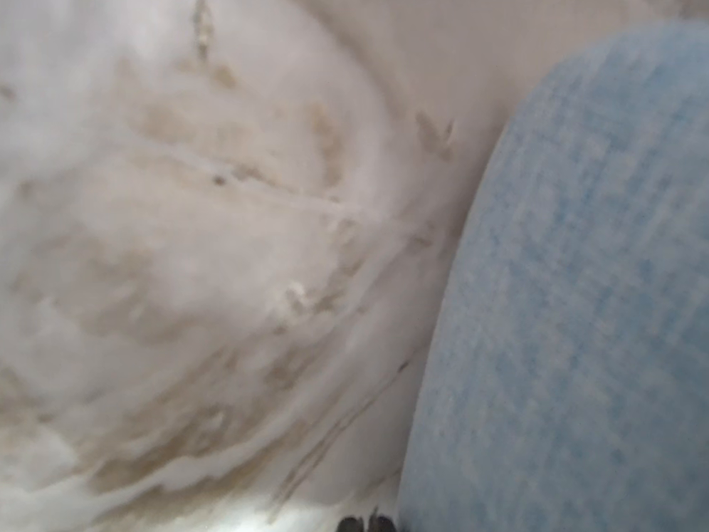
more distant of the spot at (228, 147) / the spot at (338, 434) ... the spot at (338, 434)
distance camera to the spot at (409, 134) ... 7.0 cm
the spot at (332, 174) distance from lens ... 6.8 cm
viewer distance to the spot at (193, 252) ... 6.5 cm
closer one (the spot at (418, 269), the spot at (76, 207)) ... the spot at (76, 207)
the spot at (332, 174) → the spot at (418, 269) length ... 2.2 cm
